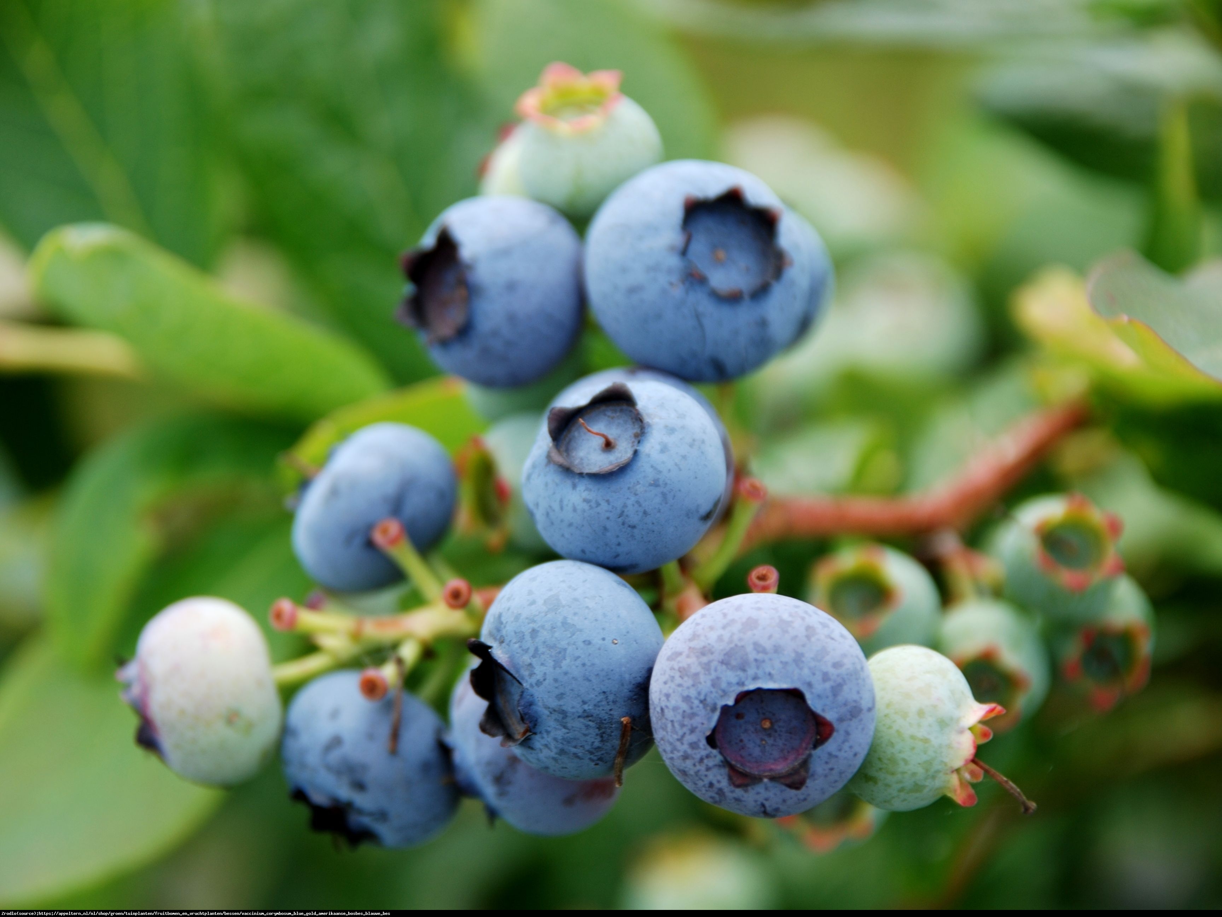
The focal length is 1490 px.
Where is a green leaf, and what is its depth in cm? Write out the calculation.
Position in the image: (198, 327)
Edge pixels: (37, 251), (364, 397)
Size in pixels = sqrt((364 - 37)^2 + (397 - 251)^2) = 358 px
Physical size ≈ 3.3 cm
Distance = focal length * physical size / size in pixels = 1490 * 3.3 / 358 = 13.7 cm
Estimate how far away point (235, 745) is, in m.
0.106
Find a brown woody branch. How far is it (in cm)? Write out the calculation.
Position in the image: (932, 501)
Edge pixels: (742, 548), (1087, 416)
Size in pixels = sqrt((1087 - 742)^2 + (548 - 416)^2) = 369 px
Physical size ≈ 3.4 cm
Distance = focal length * physical size / size in pixels = 1490 * 3.4 / 369 = 13.7 cm
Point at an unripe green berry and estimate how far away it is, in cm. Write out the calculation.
Position in the image: (205, 691)
Edge pixels: (181, 600), (227, 784)
Size in pixels = sqrt((227 - 181)^2 + (784 - 600)^2) = 190 px
Physical size ≈ 1.3 cm
Distance = focal length * physical size / size in pixels = 1490 * 1.3 / 190 = 10.2 cm
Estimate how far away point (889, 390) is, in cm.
18.2
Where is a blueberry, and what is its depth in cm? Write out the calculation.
Position in the image: (703, 270)
Edge pixels: (588, 241), (822, 300)
Size in pixels = sqrt((822 - 588)^2 + (300 - 241)^2) = 241 px
Physical size ≈ 1.8 cm
Distance = focal length * physical size / size in pixels = 1490 * 1.8 / 241 = 11.1 cm
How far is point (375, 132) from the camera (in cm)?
15.7
